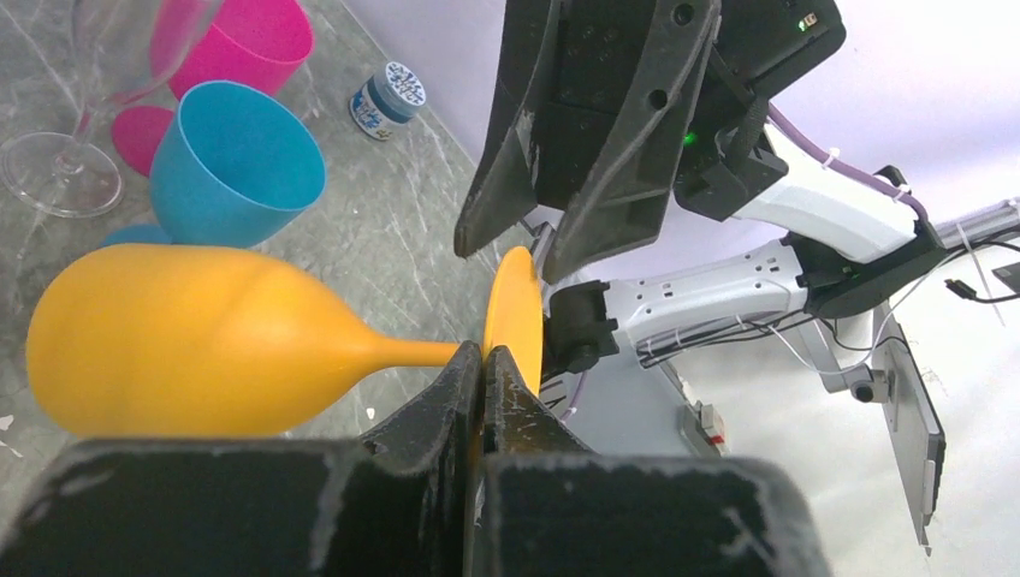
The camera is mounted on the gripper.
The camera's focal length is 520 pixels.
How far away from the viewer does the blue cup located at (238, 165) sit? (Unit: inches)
About 13.4in from the camera.

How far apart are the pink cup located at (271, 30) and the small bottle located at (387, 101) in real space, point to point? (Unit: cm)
approx 21.2cm

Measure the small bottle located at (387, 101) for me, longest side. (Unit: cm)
8.8cm or so.

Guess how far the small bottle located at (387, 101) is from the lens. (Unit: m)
It's about 0.582m away.

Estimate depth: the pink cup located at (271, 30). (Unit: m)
0.375m.

